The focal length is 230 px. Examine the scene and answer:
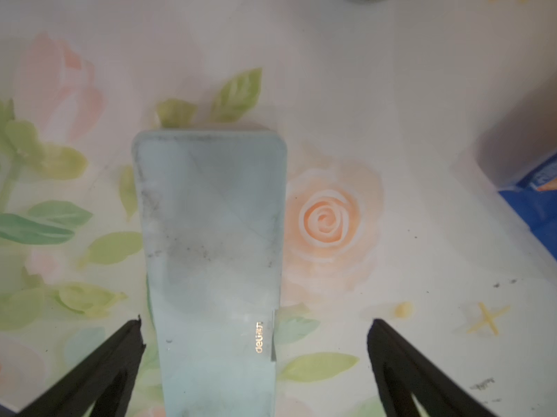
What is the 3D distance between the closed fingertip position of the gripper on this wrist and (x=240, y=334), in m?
0.031

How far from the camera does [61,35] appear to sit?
0.299 ft

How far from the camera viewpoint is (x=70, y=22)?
0.296ft

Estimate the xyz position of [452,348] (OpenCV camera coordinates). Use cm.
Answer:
(12.0, 9.1, 17.7)

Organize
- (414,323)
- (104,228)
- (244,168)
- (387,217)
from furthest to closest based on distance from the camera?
(414,323) > (387,217) > (104,228) > (244,168)

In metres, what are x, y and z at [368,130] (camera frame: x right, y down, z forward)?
(0.045, -0.037, 0.122)

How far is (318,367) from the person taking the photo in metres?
0.167

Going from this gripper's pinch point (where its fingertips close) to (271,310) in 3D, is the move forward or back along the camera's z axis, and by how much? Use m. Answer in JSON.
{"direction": "forward", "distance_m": 0.023}

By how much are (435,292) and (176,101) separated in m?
0.184

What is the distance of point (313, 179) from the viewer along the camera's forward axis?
0.126 metres

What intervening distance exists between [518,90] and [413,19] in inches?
2.58

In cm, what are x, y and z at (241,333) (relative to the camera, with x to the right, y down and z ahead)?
(-2.0, 6.0, 12.1)

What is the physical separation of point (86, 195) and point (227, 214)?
0.077m

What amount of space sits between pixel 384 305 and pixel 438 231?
0.176 feet

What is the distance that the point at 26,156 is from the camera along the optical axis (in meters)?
0.103

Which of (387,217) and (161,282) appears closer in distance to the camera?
(161,282)

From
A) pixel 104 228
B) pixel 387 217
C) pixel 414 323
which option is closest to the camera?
pixel 104 228

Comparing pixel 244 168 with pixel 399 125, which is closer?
pixel 244 168

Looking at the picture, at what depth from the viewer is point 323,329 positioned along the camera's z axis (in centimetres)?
15.8

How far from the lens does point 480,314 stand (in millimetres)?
171

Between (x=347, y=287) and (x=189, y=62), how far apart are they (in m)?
0.143

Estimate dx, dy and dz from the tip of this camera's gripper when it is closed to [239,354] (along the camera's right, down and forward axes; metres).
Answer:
(-0.013, 0.025, 0.029)

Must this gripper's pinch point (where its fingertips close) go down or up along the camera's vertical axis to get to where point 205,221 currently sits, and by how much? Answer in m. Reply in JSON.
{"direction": "up", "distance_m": 0.042}

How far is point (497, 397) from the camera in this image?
200 millimetres

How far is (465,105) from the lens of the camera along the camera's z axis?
12.5 cm
